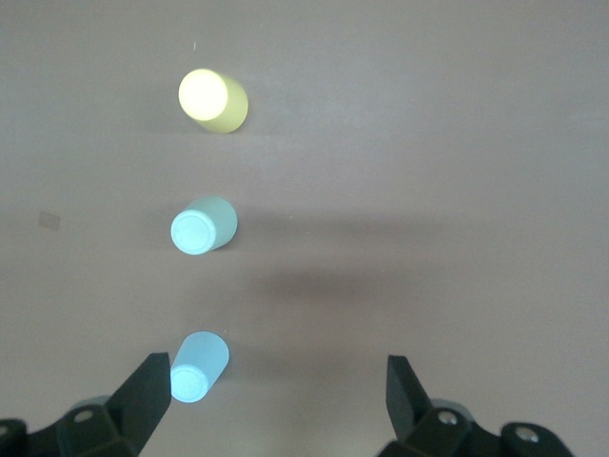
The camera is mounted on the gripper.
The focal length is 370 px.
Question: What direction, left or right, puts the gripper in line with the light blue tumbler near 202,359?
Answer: left

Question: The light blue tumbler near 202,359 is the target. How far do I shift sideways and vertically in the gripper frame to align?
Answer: Shift 130 millimeters left and 157 millimeters down.

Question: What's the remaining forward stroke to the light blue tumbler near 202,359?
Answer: 326 millimeters or so.

